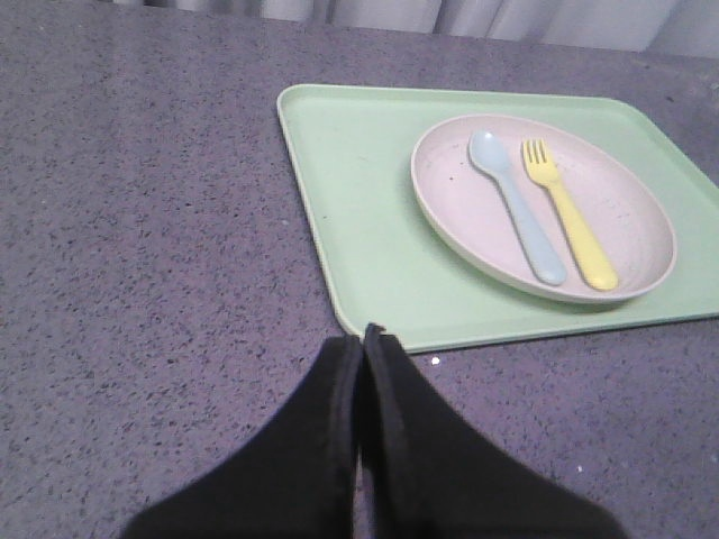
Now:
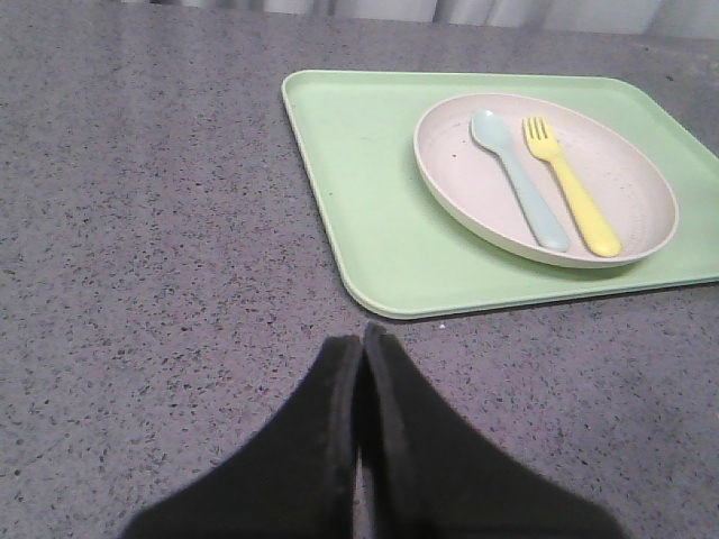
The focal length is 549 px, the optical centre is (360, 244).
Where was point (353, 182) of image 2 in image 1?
[348, 204]
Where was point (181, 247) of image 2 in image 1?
[169, 272]
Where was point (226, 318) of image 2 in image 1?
[214, 350]
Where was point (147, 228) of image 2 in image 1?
[134, 251]
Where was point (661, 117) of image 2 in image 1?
[660, 140]
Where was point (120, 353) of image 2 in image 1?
[102, 388]
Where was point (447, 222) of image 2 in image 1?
[443, 249]
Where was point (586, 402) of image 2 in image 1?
[580, 443]
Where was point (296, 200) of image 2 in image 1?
[288, 223]
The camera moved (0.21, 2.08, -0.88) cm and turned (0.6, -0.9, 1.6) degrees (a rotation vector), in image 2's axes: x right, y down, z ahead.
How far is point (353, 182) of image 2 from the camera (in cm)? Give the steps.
Same point in image 1: (348, 204)
Lens distortion: small
Corrected for the turn = (348, 204) rotated by (-0.6, 0.9, -1.6) degrees = (356, 210)
Shift in y = 210 − 182 = 28 px
Pixels from centre = 210 − 244 = -34 px
Depth = (focal length × move down − pixels from centre × move ahead) ÷ shift = (549 × 2.08 − (-34) × (-0.88)) ÷ 28 = (1141.92 − 29.92) ÷ 28 = 1112 ÷ 28 = 39.7 cm
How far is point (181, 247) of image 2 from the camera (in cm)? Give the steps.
Same point in image 1: (169, 272)
Lens distortion: small
Corrected for the turn = (169, 272) rotated by (-0.6, 0.9, -1.6) degrees = (179, 283)
Shift in y = 283 − 247 = 36 px
Pixels from centre = 283 − 244 = 39 px
Depth = (focal length × move down − pixels from centre × move ahead) ÷ shift = (549 × 2.08 − 39 × (-0.88)) ÷ 36 = (1141.92 − (-34.32)) ÷ 36 = 1176.24 ÷ 36 = 32.7 cm
